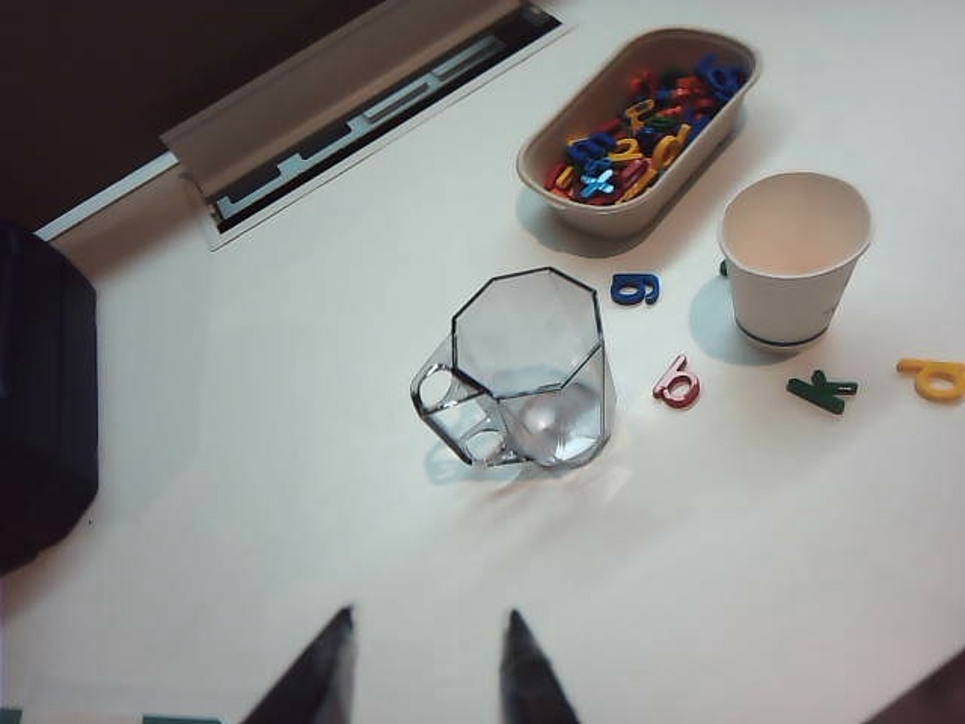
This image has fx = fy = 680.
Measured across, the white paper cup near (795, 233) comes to 6.9 cm.
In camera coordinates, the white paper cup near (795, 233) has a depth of 38.7 cm.
